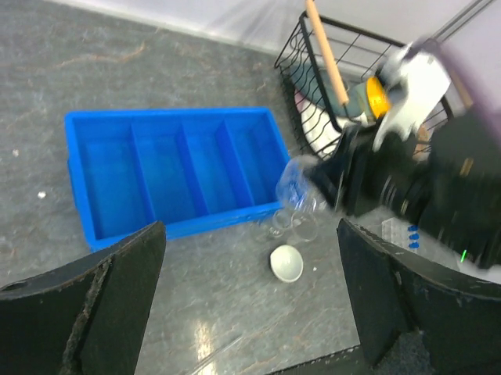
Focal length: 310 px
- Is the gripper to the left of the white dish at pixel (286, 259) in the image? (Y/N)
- Y
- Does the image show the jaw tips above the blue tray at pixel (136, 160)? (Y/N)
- N.
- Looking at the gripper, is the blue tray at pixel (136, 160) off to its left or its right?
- Looks like left.
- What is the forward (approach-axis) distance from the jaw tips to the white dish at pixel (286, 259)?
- 0.176 m in the pointing direction.
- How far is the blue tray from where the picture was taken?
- Its depth is about 0.487 m.
